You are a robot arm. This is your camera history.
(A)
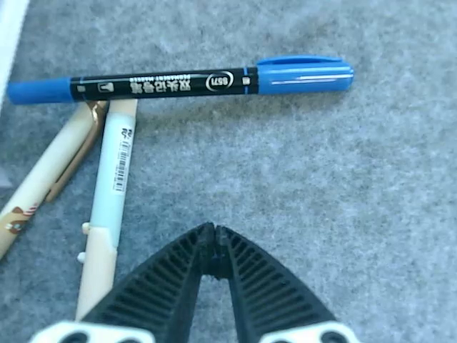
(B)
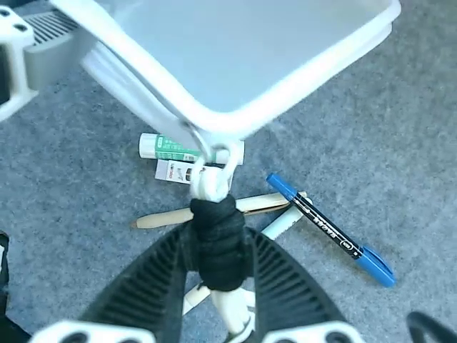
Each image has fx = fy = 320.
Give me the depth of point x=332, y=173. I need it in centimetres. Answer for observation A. 13.8
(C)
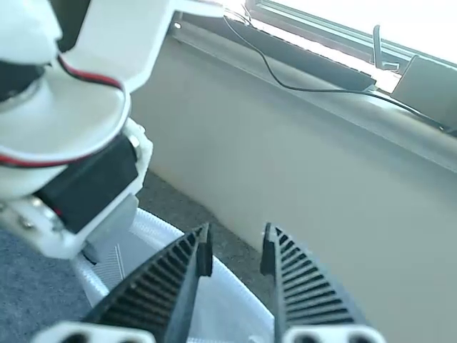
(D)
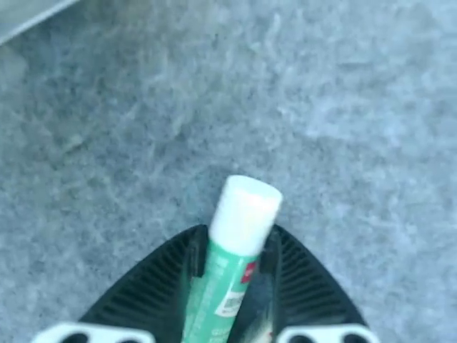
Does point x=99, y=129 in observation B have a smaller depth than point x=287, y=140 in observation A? No.
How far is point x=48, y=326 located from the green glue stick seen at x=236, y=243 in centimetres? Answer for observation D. 11.3
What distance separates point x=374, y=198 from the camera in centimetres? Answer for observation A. 13.5
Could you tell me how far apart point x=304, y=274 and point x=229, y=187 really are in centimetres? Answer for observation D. 3.6
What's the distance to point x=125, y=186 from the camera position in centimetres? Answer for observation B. 26.8
